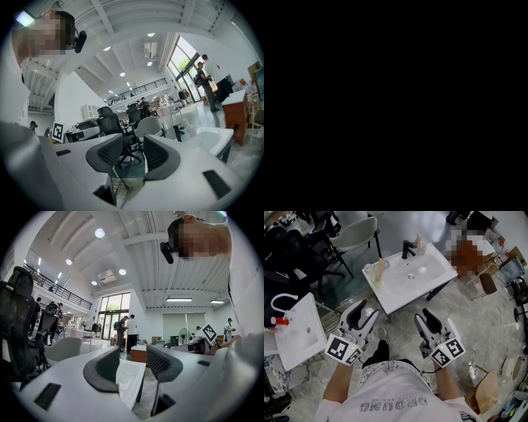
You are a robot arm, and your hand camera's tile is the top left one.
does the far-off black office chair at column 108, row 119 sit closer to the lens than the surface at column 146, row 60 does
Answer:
Yes
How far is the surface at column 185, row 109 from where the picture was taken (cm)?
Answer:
336.7cm
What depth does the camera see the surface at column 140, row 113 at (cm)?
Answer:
167.3cm
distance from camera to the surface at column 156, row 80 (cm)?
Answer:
663.7cm
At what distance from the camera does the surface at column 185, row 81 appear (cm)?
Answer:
393.5cm
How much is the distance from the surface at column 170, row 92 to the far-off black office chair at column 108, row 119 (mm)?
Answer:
7381mm
